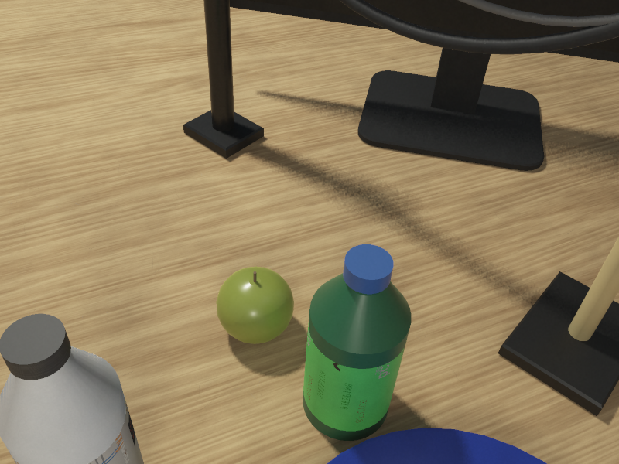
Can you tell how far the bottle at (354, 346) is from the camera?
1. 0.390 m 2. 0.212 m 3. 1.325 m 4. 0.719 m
1
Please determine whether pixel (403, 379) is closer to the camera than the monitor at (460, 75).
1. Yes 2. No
1
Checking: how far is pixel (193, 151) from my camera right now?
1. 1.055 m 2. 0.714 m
2
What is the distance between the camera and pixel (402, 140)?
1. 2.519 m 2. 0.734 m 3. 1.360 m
2
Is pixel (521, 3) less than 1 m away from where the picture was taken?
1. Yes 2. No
1
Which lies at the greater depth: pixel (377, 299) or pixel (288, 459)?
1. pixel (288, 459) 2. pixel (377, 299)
1
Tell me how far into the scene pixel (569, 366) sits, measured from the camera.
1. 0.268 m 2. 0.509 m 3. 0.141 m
2
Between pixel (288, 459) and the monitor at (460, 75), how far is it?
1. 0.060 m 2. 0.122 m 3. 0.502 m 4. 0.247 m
3
